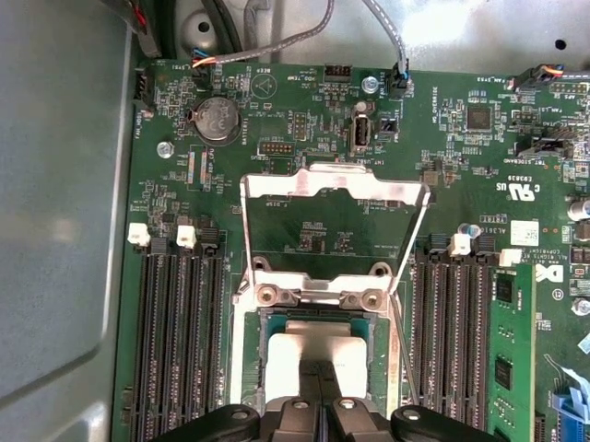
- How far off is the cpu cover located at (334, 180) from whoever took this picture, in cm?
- 11.8 cm
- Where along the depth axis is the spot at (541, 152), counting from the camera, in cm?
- 16.2 cm
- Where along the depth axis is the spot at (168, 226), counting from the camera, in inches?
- 6.6 in
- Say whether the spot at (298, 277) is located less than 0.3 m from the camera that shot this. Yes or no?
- yes
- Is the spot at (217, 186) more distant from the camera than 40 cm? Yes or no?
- no
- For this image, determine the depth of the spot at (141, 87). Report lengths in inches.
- 6.5 in
